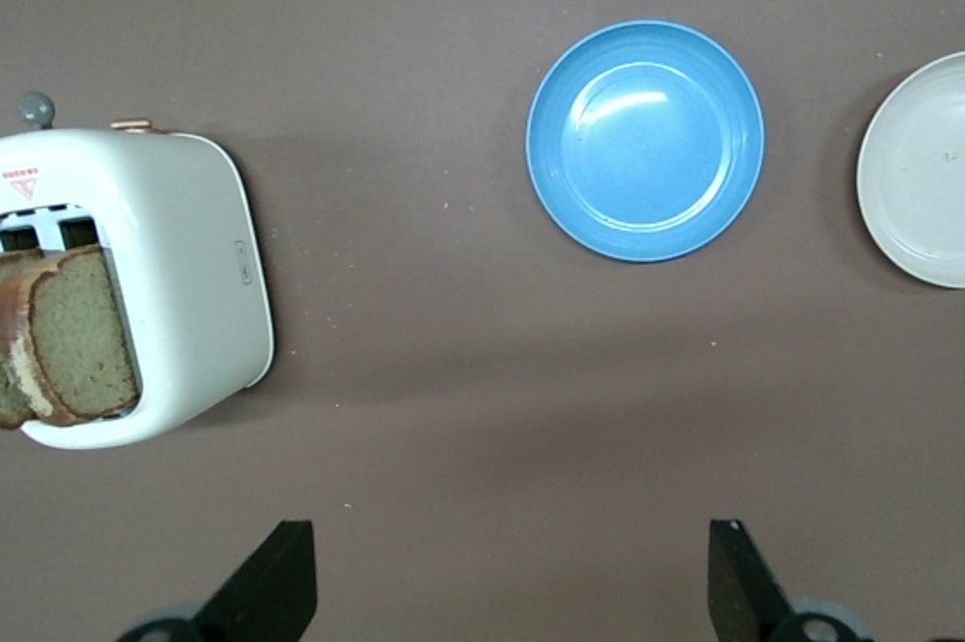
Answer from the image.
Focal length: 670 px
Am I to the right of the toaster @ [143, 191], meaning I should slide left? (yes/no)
yes
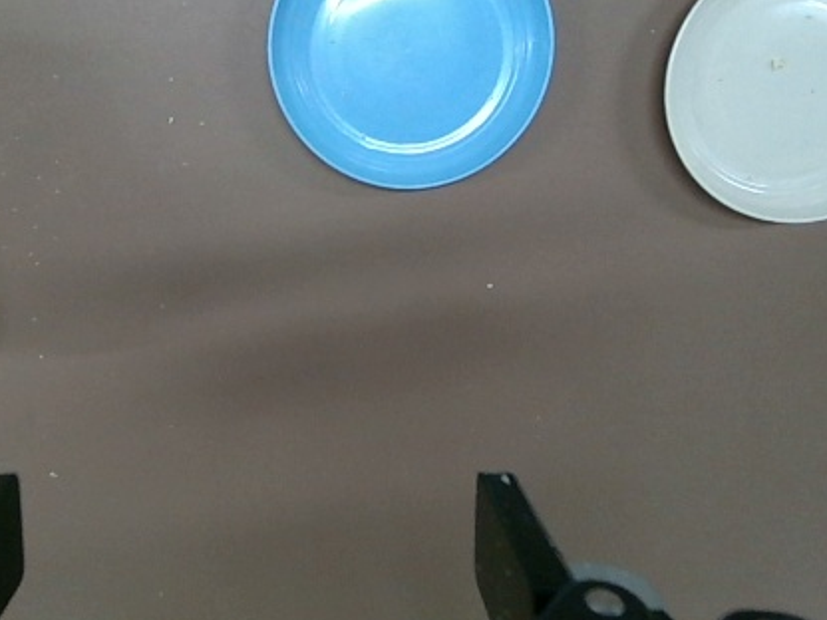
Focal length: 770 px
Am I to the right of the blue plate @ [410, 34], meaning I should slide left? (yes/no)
no
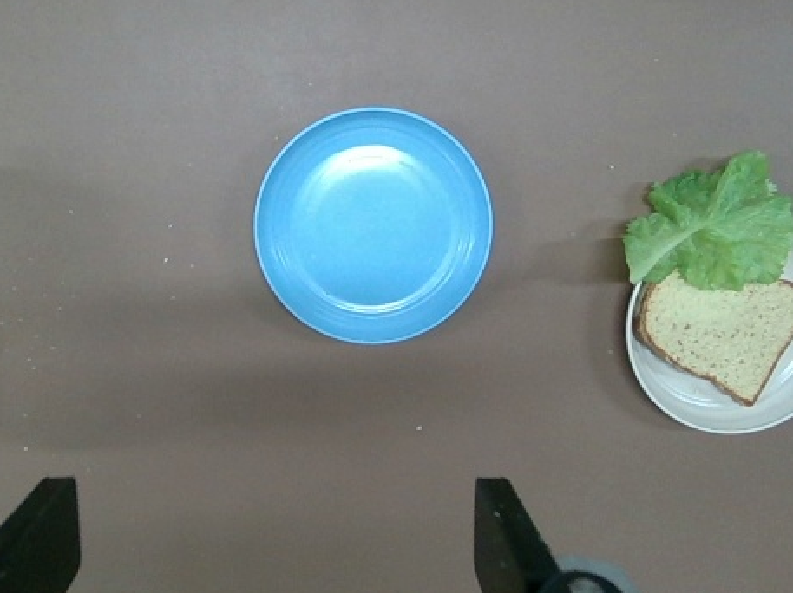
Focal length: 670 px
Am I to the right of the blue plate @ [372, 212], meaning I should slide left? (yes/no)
no
